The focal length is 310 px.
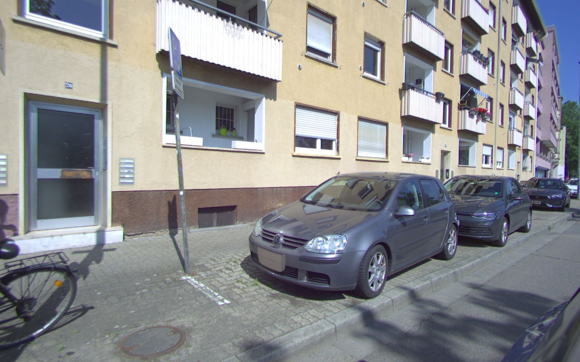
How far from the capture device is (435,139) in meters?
14.4

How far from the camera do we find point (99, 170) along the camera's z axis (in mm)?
5899

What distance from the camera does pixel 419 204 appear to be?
189 inches

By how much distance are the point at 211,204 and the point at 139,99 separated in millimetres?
2550

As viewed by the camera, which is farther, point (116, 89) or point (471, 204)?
point (471, 204)

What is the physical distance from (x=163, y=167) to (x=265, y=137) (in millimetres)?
2689

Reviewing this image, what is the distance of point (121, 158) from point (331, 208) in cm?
406

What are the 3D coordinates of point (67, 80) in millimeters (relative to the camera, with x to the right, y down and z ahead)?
(-3762, -1633, 5202)

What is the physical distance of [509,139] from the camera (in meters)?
22.7

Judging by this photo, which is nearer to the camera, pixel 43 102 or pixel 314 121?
pixel 43 102

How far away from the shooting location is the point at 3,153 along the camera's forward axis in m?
4.67

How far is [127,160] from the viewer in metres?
5.85

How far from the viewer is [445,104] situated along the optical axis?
16.3 metres

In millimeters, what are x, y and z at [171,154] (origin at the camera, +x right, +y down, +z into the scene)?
(-2444, -531, 6430)

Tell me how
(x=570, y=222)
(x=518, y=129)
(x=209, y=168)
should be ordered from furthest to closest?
(x=518, y=129)
(x=570, y=222)
(x=209, y=168)

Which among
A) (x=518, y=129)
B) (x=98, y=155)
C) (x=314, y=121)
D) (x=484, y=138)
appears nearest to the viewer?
(x=98, y=155)

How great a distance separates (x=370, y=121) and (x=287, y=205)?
7.57m

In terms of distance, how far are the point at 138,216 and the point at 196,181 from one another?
1366mm

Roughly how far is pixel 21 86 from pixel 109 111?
4.09 feet

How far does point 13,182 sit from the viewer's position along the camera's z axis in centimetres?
478

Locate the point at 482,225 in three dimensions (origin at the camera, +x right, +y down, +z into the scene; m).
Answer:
(3.87, 0.86, 6.42)

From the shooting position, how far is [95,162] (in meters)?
5.82

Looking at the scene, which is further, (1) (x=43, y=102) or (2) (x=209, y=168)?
(2) (x=209, y=168)
